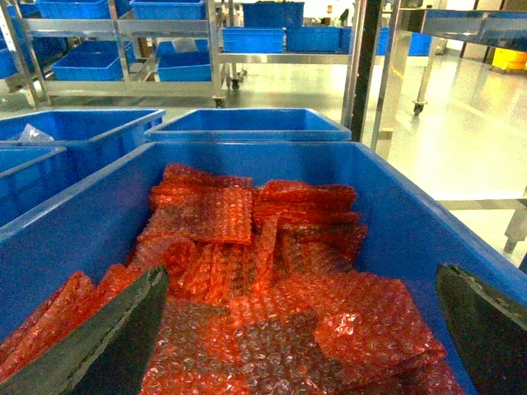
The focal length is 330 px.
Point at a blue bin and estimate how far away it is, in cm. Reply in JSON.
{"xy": [282, 123], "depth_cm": 96.8}
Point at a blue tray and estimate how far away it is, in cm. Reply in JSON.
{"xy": [83, 131], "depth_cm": 95.7}
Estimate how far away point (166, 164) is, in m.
0.535
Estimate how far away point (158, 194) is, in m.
0.475
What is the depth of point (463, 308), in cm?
8.7
